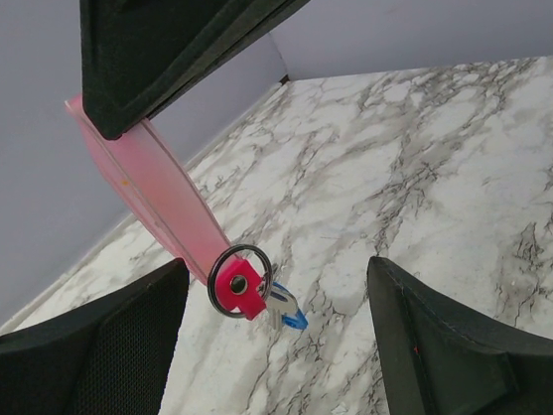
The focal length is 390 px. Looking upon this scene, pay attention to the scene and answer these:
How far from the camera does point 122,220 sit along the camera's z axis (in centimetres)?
60.6

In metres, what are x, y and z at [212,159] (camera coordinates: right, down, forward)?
(-0.103, -0.078, 0.644)

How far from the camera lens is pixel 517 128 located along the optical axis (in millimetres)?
392

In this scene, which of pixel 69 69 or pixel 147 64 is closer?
pixel 147 64

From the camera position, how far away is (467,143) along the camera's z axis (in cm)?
40.8

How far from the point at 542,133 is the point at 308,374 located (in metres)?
0.323

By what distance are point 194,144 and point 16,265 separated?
0.323 meters

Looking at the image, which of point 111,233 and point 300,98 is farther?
point 300,98

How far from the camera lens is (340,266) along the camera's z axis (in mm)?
349

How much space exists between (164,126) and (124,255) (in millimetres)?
238

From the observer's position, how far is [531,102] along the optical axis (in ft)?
1.360

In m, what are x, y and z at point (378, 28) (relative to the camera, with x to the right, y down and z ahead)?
(0.168, -0.293, 0.635)

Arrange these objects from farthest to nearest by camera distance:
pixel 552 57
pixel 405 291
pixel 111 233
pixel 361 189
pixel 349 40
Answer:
pixel 349 40, pixel 111 233, pixel 552 57, pixel 361 189, pixel 405 291

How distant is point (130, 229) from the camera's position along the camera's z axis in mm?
572

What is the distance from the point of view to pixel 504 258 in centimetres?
28.5

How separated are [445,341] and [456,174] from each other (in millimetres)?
343

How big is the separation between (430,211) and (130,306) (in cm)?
31.4

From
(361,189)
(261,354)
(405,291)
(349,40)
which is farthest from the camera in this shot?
(349,40)

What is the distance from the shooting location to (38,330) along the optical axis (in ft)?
0.268

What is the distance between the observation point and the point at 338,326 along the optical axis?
30.2cm

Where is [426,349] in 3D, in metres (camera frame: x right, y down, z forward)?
(0.033, 0.031, 0.083)

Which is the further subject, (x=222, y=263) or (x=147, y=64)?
(x=222, y=263)

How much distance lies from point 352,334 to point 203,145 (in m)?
0.505
